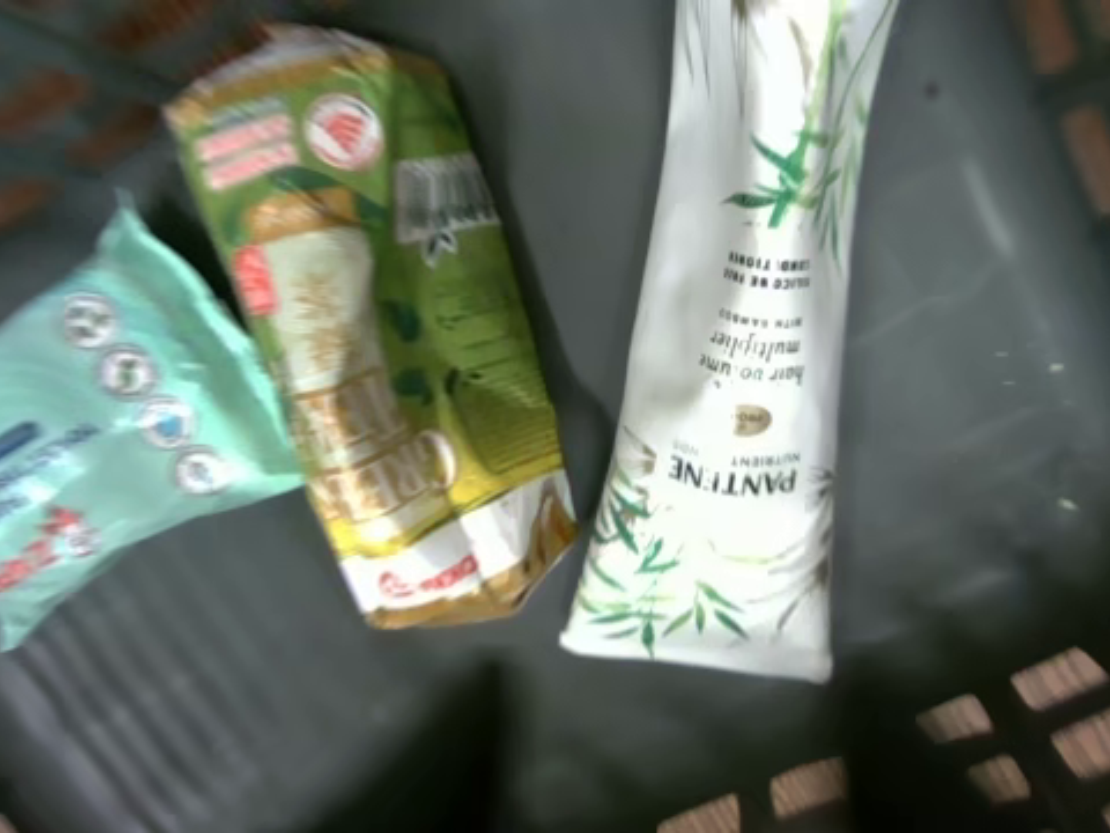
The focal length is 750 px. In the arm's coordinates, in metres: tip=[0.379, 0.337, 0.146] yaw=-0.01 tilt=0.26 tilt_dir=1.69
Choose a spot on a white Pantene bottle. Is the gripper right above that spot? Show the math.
White Pantene bottle: pixel (711, 544)
Where the gripper would land: (669, 485)
Error right in the picture ≈ 0.010 m
Error up in the picture ≈ -0.016 m
Picture right, in the arm's axes = (cos(yaw), sin(yaw)) = (cos(-0.01), sin(-0.01)) = (1.000, -0.010)
Picture up, in the arm's axes = (-sin(yaw), cos(yaw)) = (0.010, 1.000)
Move = error right × picture right + error up × picture up = 0.010 × (1.000, -0.010) + (-0.016) × (0.010, 1.000) = (0.010, -0.016) m
New position = tip + move = (0.379, 0.337) + (0.010, -0.016) = (0.389, 0.321) m
Distance to move = √(0.010² + (-0.016)²) = 0.019 m
Lined up (within 0.02 m)? 0.019 < 0.02, so yes
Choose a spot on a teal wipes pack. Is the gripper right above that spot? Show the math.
Teal wipes pack: pixel (105, 429)
Where the gripper would land: (669, 485)
Error right in the picture ≈ -0.147 m
Error up in the picture ≈ 0.011 m
Picture right, in the arm's axes = (cos(yaw), sin(yaw)) = (cos(-0.01), sin(-0.01)) = (1.000, -0.010)
Picture up, in the arm's axes = (-sin(yaw), cos(yaw)) = (0.010, 1.000)
Move = error right × picture right + error up × picture up = -0.147 × (1.000, -0.010) + 0.011 × (0.010, 1.000) = (-0.147, 0.012) m
New position = tip + move = (0.379, 0.337) + (-0.147, 0.012) = (0.232, 0.349) m
Distance to move = √((-0.147)² + 0.012²) = 0.147 m
Lined up (within 0.02 m)? 0.147 ≥ 0.02, so no
